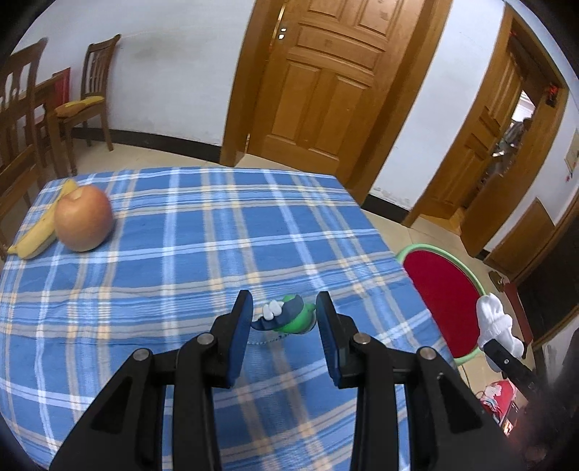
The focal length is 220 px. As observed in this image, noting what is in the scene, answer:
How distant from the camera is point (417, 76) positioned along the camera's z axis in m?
0.79

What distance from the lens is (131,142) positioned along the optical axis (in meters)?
1.29

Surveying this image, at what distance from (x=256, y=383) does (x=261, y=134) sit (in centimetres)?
155.5

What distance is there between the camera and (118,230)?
203 millimetres

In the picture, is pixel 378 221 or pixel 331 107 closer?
pixel 331 107

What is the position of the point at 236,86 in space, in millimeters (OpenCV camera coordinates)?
(-279, -858, 1005)

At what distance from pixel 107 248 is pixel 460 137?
1604 millimetres

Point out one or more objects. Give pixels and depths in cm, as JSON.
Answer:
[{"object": "tablecloth", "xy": [203, 253], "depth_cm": 22.0}]

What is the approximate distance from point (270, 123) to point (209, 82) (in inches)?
20.46

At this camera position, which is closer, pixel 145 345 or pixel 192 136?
pixel 145 345

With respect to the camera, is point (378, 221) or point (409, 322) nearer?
point (409, 322)

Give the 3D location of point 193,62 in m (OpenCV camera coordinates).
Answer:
(-0.544, -1.030, 0.904)

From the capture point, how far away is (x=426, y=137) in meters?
1.02

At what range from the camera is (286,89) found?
3.922 ft

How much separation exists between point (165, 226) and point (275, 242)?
0.13 meters

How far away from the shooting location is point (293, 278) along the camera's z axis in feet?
0.76

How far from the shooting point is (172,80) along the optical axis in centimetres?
97.8

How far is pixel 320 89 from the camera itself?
3.804 ft
